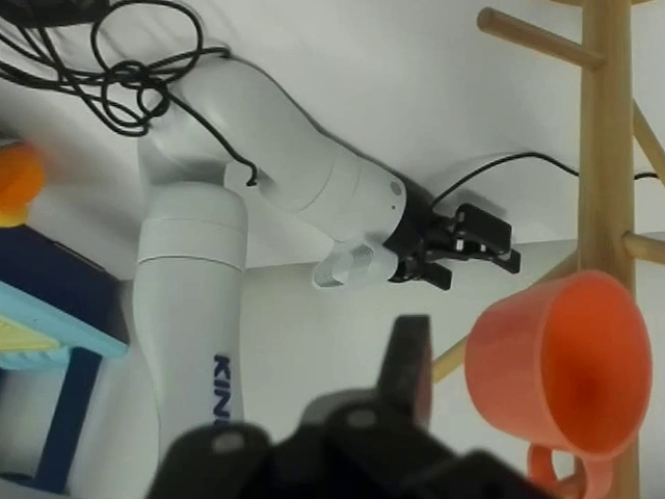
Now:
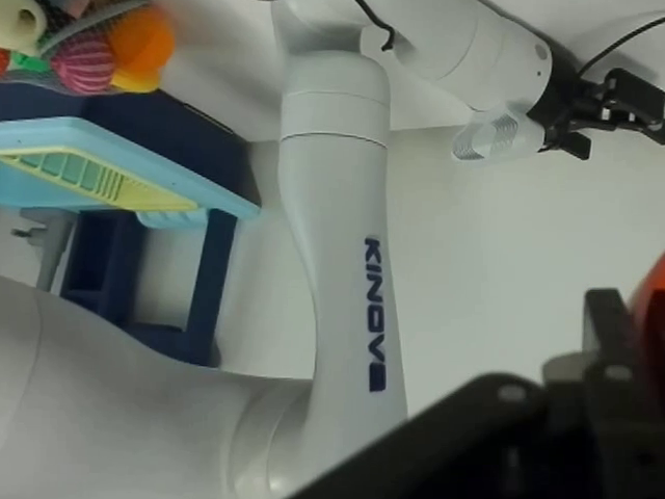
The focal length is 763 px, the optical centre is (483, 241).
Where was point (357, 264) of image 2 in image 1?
[205, 380]
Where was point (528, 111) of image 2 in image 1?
[384, 241]
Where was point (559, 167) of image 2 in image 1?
[423, 298]
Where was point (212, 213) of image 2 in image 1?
[75, 352]
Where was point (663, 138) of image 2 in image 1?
[513, 267]
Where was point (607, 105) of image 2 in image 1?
[458, 236]
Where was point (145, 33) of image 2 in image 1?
[15, 169]
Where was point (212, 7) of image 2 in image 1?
[84, 147]
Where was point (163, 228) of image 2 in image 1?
[21, 369]
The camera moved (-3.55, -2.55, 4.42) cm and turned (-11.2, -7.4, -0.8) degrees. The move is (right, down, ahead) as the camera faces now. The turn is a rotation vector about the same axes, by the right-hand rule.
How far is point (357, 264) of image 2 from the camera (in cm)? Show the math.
Same point in image 1: (205, 380)
Lens distortion: small
With the camera's turn undone = (205, 380) rotated by (11.2, 7.4, 0.8) degrees = (315, 224)
Disparity in x = 315 - 357 = -42 px
Pixels from centre = 315 - 483 = -168 px
Depth = (focal length * move right - pixels from centre * move ahead) / disparity = (763 * (-3.55) - (-168) * 4.42) / (-42) = (-2708.65 - (-742.56)) / (-42) = -1966.09 / (-42) = 46.8 cm
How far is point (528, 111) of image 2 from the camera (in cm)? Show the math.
Same point in image 1: (384, 241)
Lens distortion: small
With the camera's turn undone = (384, 241) rotated by (11.2, 7.4, 0.8) degrees = (484, 90)
Disparity in x = 484 - 528 = -44 px
Pixels from centre = 484 - 483 = 1 px
Depth = (focal length * move right - pixels from centre * move ahead) / disparity = (763 * (-3.55) - 1 * 4.42) / (-44) = (-2708.65 - 4.42) / (-44) = -2713.07 / (-44) = 61.7 cm
